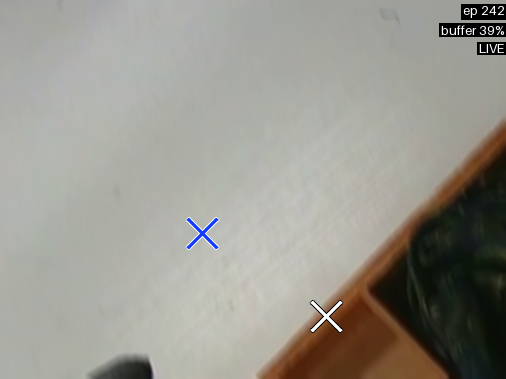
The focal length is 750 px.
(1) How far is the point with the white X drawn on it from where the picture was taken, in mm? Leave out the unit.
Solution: 287
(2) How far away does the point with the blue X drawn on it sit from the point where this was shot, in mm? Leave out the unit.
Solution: 369
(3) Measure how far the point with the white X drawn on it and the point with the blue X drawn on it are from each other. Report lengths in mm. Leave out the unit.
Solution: 101
